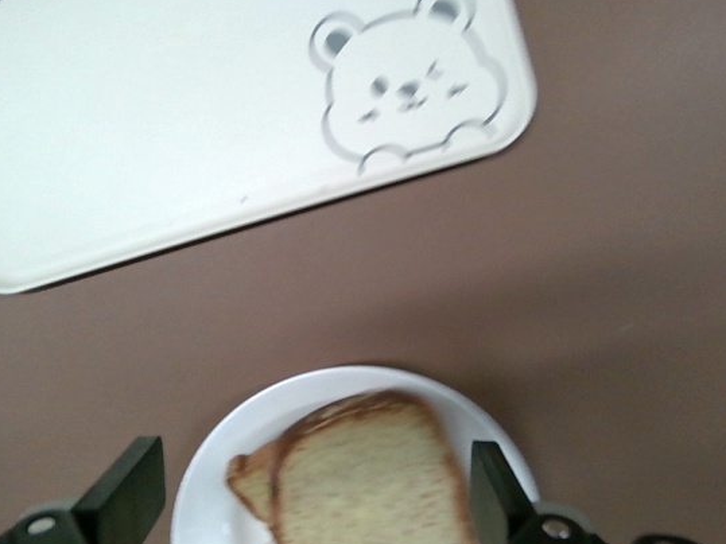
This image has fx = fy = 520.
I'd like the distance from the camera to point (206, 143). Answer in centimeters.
33.1
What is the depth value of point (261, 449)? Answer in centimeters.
31.9
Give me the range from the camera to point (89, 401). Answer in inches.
13.7
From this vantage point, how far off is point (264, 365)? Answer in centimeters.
34.6
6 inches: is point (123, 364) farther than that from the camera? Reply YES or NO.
YES.
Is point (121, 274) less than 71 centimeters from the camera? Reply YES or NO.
YES.
